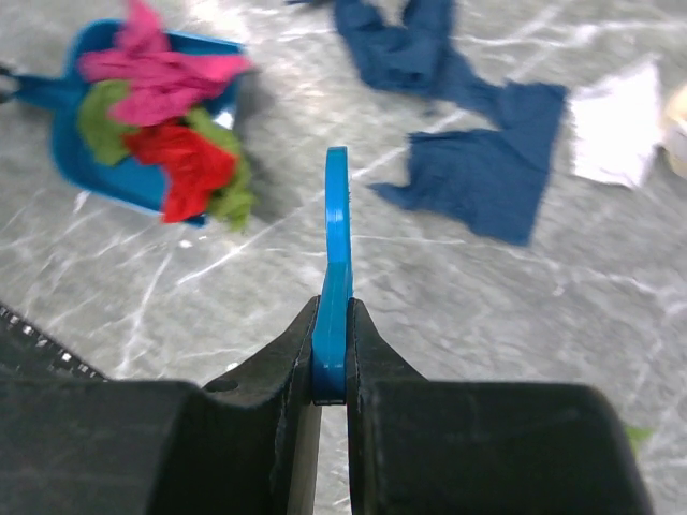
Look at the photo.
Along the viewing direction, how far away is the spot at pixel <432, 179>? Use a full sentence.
The camera is separated from the spot at pixel <432, 179> by 31.0 centimetres.

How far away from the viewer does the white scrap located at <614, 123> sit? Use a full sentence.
The white scrap located at <614, 123> appears at a camera distance of 29.6 centimetres.

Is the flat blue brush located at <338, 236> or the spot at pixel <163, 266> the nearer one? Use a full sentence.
For the flat blue brush located at <338, 236> versus the spot at pixel <163, 266>, closer to the camera is the flat blue brush located at <338, 236>.

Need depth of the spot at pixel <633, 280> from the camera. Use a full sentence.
The spot at pixel <633, 280> sits 32.0 centimetres from the camera.

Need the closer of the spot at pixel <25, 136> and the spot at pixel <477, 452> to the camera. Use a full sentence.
Comparing how far the spot at pixel <25, 136> and the spot at pixel <477, 452> are from the camera, the nearer is the spot at pixel <477, 452>.

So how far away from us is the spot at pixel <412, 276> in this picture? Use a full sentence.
The camera is separated from the spot at pixel <412, 276> by 32.6 centimetres.

